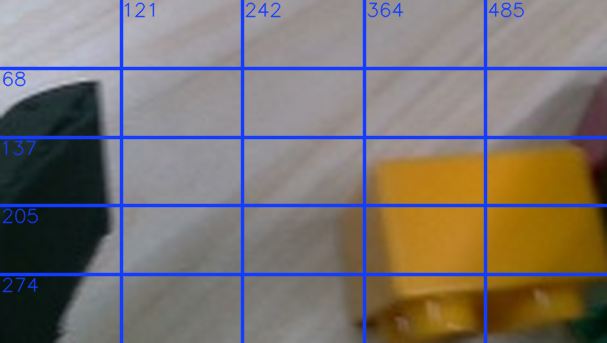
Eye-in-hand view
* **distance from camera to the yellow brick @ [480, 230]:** 0.100 m
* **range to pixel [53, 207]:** 0.078 m
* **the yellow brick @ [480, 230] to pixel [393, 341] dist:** 0.027 m
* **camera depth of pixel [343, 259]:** 0.126 m
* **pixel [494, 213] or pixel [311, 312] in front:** Pixel [494, 213]
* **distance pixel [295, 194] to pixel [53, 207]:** 0.058 m
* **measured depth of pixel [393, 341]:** 0.116 m
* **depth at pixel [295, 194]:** 0.130 m
